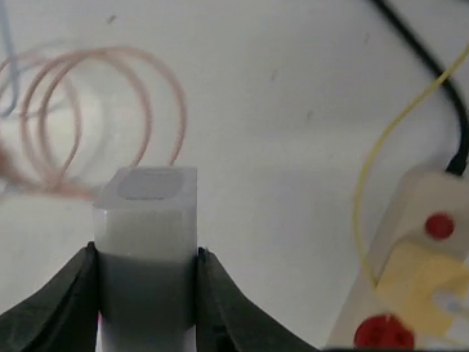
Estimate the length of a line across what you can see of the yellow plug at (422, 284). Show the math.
Actual size: about 4.2 cm
Edges: (406, 324), (437, 252)
Apparent size = sqrt((437 - 406)^2 + (324 - 252)^2) = 78 px
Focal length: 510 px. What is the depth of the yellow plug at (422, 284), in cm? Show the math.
Depth = focal length * actual size / apparent size = 510 * 4.2 / 78 = 27.5 cm
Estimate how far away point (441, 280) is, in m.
0.27
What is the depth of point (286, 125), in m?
0.34
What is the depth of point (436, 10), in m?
0.32
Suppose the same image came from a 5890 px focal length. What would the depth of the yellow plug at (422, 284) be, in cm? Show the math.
Depth = focal length * actual size / apparent size = 5890 * 4.2 / 78 = 317.2 cm
